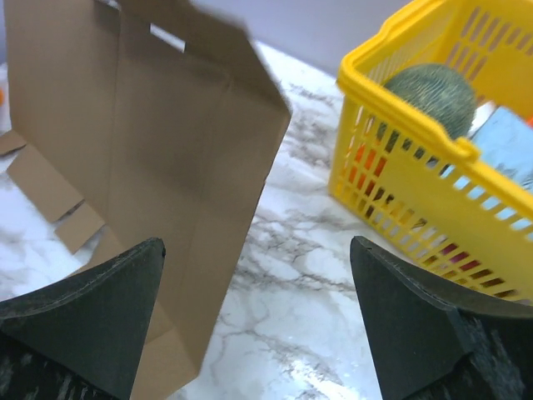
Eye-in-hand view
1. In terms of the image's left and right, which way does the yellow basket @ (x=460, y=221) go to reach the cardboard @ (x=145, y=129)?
left
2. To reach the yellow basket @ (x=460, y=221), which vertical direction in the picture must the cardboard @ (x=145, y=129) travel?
down
